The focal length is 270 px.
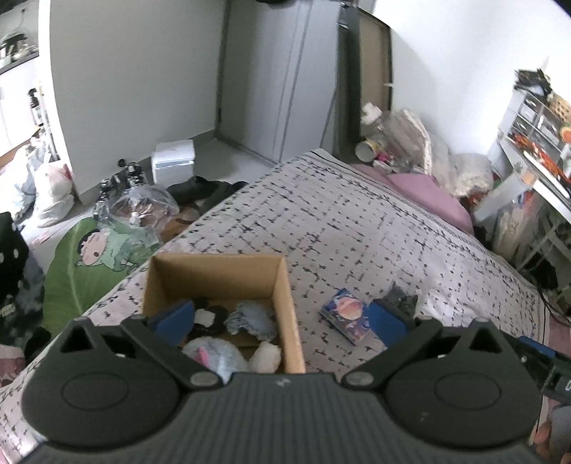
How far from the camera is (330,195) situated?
1.753 feet

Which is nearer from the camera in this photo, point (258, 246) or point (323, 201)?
point (258, 246)

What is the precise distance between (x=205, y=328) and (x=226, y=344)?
0.177 ft

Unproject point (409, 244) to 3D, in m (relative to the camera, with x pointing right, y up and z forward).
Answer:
(0.245, -0.012, 0.473)

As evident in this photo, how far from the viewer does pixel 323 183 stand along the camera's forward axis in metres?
0.56

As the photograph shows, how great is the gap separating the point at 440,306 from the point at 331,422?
43.9 centimetres

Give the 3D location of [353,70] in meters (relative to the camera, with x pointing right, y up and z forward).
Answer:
(0.193, 0.457, 0.602)

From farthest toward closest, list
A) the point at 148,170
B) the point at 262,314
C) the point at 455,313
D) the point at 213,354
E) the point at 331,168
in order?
1. the point at 148,170
2. the point at 331,168
3. the point at 455,313
4. the point at 262,314
5. the point at 213,354

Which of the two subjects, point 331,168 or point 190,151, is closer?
point 331,168

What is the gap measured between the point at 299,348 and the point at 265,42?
4.368 ft

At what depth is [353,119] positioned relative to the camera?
68.9cm

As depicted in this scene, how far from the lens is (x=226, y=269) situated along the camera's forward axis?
30.4 cm

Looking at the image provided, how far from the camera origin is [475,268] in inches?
17.70

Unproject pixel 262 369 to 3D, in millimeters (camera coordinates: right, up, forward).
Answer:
(-21, -143, 263)

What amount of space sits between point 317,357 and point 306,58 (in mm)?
1172

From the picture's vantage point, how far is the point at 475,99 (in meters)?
0.68

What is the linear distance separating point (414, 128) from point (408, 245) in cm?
37.9

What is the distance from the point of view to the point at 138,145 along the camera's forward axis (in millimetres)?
1146

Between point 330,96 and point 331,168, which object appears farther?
point 330,96

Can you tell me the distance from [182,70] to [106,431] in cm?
145.7

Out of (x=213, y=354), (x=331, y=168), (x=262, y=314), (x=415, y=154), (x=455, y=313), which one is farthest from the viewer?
(x=415, y=154)

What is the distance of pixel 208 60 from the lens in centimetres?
117.1

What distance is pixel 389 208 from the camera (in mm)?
530
